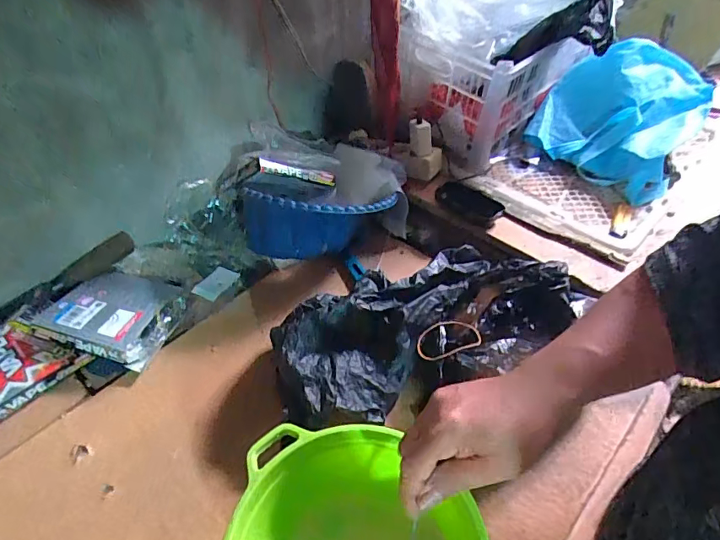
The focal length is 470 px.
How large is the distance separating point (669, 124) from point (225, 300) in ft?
2.490

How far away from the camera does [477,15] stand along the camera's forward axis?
74.6 cm

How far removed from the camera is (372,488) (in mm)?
478

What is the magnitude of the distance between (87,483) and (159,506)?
0.306 ft

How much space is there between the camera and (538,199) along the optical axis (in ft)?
2.577

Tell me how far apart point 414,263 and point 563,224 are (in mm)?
237

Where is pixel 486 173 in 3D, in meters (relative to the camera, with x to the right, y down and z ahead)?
(0.223, -0.170, 0.831)

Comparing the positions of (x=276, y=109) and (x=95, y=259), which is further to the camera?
(x=276, y=109)

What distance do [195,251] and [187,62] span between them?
289 mm

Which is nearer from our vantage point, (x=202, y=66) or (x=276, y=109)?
(x=202, y=66)

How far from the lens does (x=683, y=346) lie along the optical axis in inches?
14.64

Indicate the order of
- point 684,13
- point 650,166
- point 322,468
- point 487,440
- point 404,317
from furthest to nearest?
point 684,13 → point 650,166 → point 404,317 → point 322,468 → point 487,440

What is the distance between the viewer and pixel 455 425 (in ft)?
1.121

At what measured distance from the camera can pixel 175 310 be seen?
2.178 ft

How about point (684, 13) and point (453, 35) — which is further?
point (684, 13)

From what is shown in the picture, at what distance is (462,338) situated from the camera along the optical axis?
57.1 centimetres

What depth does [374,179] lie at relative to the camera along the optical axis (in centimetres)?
77.1

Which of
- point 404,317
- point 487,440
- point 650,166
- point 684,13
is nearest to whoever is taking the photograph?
point 487,440

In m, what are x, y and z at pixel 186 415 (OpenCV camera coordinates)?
(-0.210, 0.177, 0.573)

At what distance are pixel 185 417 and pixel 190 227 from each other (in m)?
0.332

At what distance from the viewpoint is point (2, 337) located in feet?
2.084

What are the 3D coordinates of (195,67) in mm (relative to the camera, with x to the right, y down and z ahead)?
(-240, -296, 688)

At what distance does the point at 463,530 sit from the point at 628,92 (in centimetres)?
72.8
